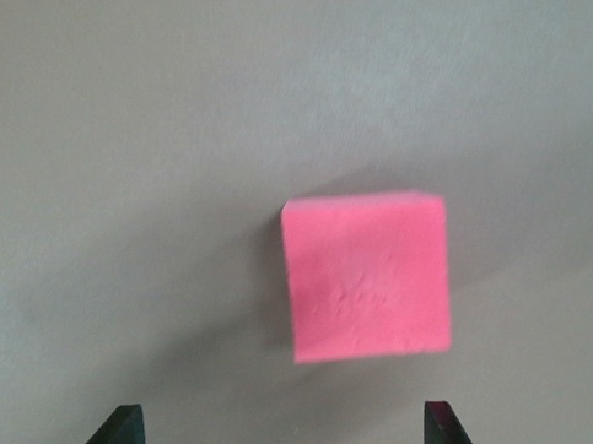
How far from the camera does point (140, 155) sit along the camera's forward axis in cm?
23.5

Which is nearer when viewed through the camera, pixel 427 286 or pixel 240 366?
pixel 427 286

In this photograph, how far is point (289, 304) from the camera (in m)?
0.242

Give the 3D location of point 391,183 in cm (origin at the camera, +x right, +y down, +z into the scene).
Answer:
(4.7, -1.9, 23.4)

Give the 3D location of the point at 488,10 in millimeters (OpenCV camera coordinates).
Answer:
(91, -100, 223)

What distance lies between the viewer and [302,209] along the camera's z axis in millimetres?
184

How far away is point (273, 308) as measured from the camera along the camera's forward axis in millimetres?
242

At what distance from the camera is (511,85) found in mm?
226

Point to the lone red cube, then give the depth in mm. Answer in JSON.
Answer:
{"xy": [367, 275], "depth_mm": 184}

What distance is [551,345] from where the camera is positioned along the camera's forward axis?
24.1cm

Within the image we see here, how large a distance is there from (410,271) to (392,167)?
0.068m

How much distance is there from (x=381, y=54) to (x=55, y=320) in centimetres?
21.0

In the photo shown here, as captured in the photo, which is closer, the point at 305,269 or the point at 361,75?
the point at 305,269

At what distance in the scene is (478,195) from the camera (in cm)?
23.3

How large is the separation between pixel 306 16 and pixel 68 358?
209mm

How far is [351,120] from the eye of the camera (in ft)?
0.756

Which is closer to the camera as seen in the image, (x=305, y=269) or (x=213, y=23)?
(x=305, y=269)

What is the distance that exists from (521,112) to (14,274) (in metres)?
0.264
